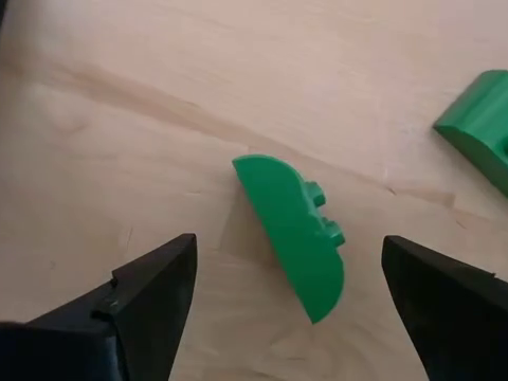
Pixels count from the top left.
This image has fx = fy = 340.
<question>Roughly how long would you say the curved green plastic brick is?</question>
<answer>~60 mm</answer>
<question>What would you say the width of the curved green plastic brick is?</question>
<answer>~22 mm</answer>
